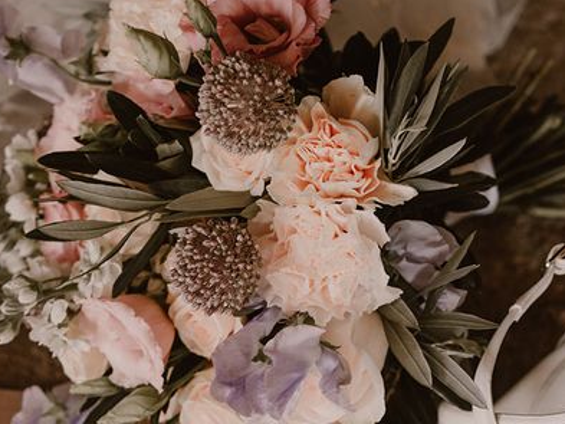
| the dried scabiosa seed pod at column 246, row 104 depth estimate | 25.4 in |
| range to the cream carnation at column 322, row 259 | 25.9 in |
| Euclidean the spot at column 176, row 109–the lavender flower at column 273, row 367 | 5.5 in |
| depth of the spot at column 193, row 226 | 26.4 in |
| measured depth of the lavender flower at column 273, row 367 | 25.8 in |
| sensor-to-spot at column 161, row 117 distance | 28.0 in |
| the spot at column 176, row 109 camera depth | 27.8 in |
